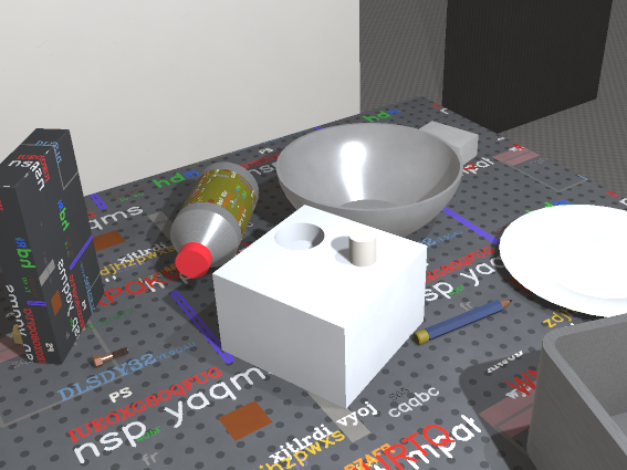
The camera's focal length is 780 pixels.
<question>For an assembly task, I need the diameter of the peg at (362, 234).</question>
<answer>approx. 0.02 metres</answer>
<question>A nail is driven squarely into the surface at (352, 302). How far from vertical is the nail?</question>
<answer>approx. 0°</answer>
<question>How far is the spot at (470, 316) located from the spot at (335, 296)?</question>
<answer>approx. 0.14 metres</answer>
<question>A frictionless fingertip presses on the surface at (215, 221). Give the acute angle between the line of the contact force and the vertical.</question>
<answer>approx. 46°</answer>
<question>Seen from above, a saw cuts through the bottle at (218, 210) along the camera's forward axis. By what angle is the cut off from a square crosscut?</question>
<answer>approx. 81°</answer>
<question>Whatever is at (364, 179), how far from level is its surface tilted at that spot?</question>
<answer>approx. 45°</answer>
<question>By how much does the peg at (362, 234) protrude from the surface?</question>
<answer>approx. 0.02 metres</answer>
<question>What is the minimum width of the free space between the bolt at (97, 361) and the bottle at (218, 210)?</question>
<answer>approx. 0.09 metres</answer>
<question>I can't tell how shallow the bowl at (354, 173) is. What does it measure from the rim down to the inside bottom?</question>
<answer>approx. 0.07 metres</answer>
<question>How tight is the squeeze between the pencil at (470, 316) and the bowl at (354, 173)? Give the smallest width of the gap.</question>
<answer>approx. 0.10 metres</answer>
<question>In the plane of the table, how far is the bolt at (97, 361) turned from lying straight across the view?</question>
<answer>approx. 29°</answer>
